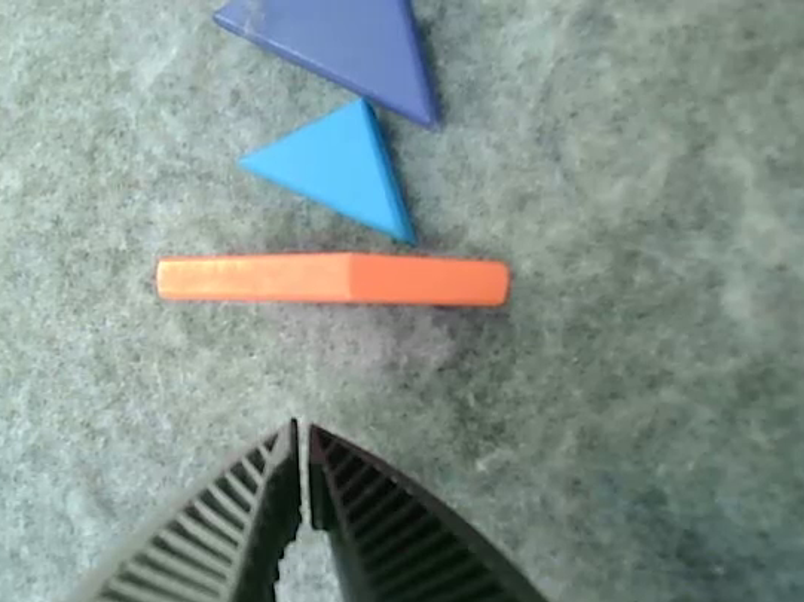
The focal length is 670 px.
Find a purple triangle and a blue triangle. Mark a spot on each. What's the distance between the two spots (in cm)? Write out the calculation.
Purple triangle: at (330, 39), depth ~ 14.2 cm
Blue triangle: at (330, 168), depth ~ 14.0 cm
Difference in the image plane ~ 2.8 cm
Depth difference = 14.2 - 14.0 = 0.2 cm
Total distance = sqrt(difference in the image plane**2 + depth difference**2) = sqrt(2.8**2 + 0.2**2) = 2.8 cm
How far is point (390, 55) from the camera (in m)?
0.138
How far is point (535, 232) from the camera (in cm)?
13.7
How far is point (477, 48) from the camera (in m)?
0.140
